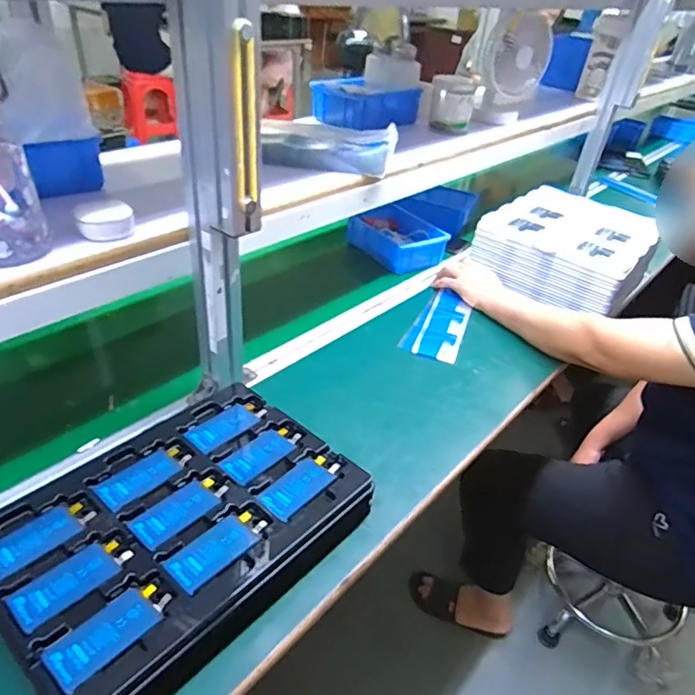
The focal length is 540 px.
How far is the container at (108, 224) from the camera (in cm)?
58.1
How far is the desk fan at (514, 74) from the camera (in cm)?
111.5
